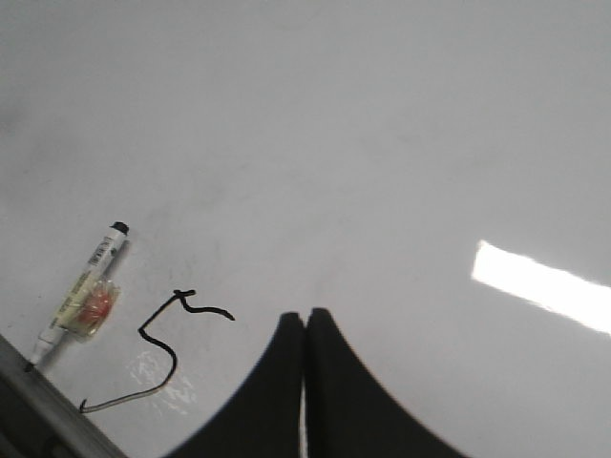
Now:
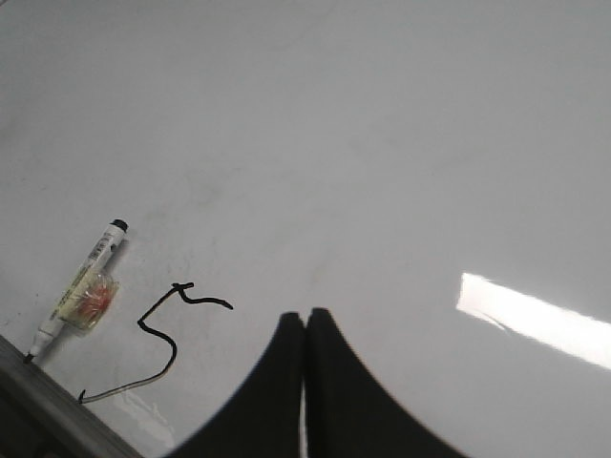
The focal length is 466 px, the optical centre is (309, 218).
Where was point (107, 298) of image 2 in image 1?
[108, 304]
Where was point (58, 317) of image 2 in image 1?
[58, 325]
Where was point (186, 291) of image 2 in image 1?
[187, 299]
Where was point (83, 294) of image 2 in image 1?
[83, 301]
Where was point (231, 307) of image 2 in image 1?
[233, 318]
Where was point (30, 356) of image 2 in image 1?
[30, 365]
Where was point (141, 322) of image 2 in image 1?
[142, 330]
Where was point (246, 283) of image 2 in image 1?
[248, 293]
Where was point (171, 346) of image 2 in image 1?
[171, 357]
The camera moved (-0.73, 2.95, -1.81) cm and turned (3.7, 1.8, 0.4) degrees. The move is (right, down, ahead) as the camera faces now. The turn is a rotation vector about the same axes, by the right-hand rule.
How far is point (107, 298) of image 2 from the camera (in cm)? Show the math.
Same point in image 1: (108, 304)
Lens distortion: small
Without the rotation = (108, 304) rotated by (-3.7, -1.8, -0.4) degrees = (88, 339)
Shift in y = 339 - 298 = 41 px
Pixels from centre = 339 - 218 = 121 px
Depth = (focal length × move down - pixels from centre × move ahead) / shift = (466 × 2.95 - 121 × (-1.81)) / 41 = (1374.7 - (-219.01)) / 41 = 1593.71 / 41 = 38.9 cm
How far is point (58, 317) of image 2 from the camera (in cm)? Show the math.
Same point in image 1: (58, 325)
Lens distortion: small
Without the rotation = (58, 325) rotated by (-3.7, -1.8, -0.4) degrees = (35, 361)
Shift in y = 361 - 317 = 44 px
Pixels from centre = 361 - 218 = 143 px
Depth = (focal length × move down - pixels from centre × move ahead) / shift = (466 × 2.95 - 143 × (-1.81)) / 44 = (1374.7 - (-258.83)) / 44 = 1633.53 / 44 = 37.1 cm
